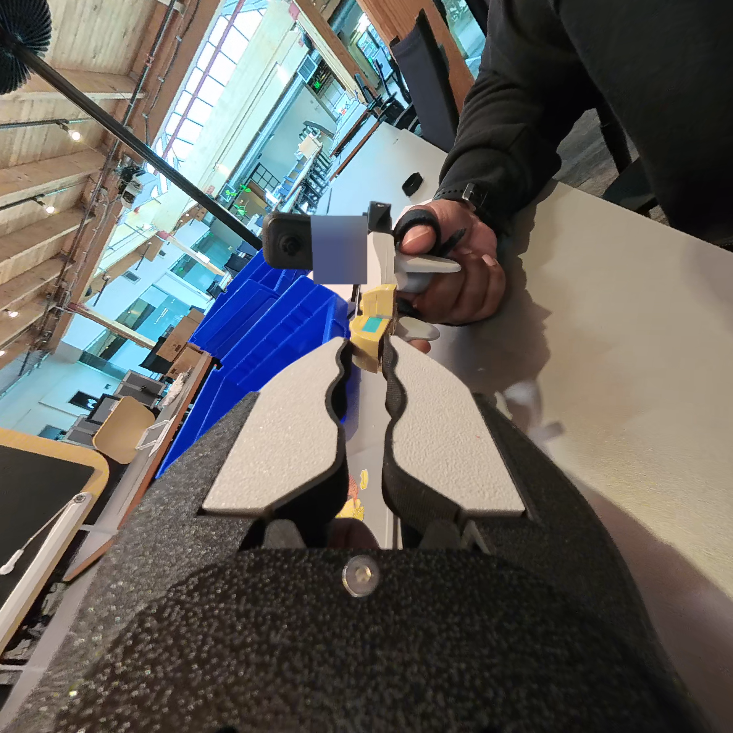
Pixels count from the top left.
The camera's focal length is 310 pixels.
Answer this for the image: the spot at pixel column 83, row 65 closer to the camera than the spot at pixel column 8, row 499? Return a boolean.
=> false
How far is the spot at pixel column 70, row 155 beyond the spot at pixel column 719, row 146 as seen from the camera? Reply in plain English.
=> 422.3 cm more distance.
how far is the spot at pixel column 83, row 65 from the spot at pixel column 8, row 499 in real life
Reply in plain English.
=> Around 553.9 cm, point to point.
Range to the spot at pixel column 223, row 423? Reply in plain English.
=> Somewhere near 8.3 cm.
Quick one: the spot at pixel column 434, row 113 or the spot at pixel column 505, row 245, which is farther out from the camera? Reply in plain English.
=> The spot at pixel column 434, row 113 lies farther out.
Distance, the spot at pixel column 719, row 146 to the spot at pixel column 505, row 245? Reply in plain English.
=> ~14.9 cm
Distance, the spot at pixel column 70, row 155 to the spot at pixel column 223, row 423? Reply in plain English.
=> ~673.6 cm
